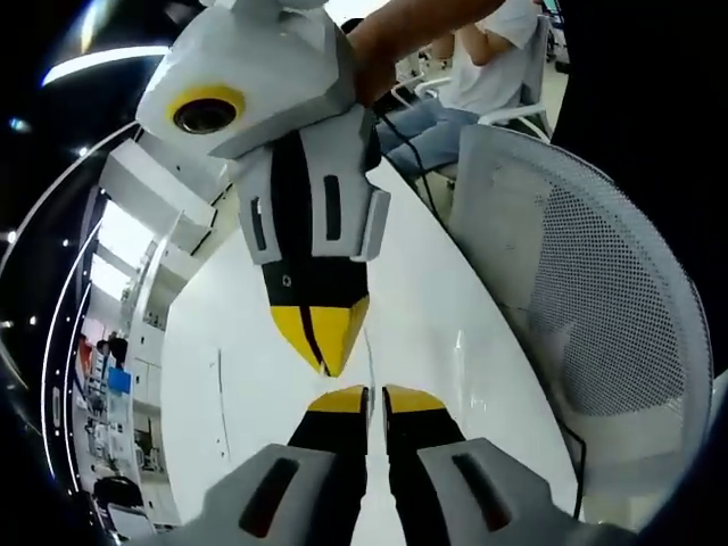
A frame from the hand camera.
further back: pixel x=207, y=387 or pixel x=562, y=204 ... pixel x=207, y=387
closer to viewer pixel x=275, y=198 vs pixel x=357, y=354 ... pixel x=275, y=198
pixel x=428, y=287 behind pixel x=458, y=410 (depth) (inches) ... 3.6
